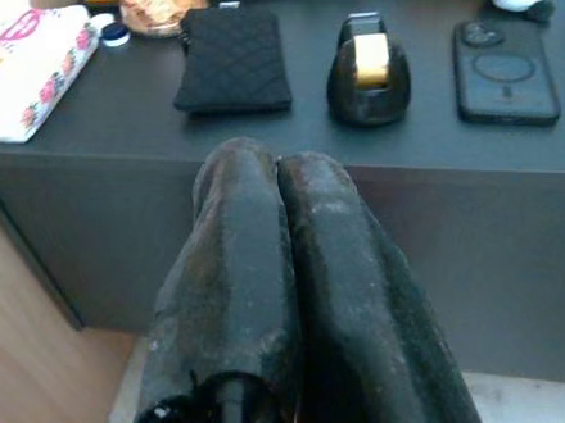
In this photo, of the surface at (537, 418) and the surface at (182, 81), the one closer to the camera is the surface at (182, 81).
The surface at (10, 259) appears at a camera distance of 55.6 centimetres.
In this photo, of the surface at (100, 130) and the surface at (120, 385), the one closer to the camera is the surface at (100, 130).
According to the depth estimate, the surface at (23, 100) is 43.8 centimetres from the camera.
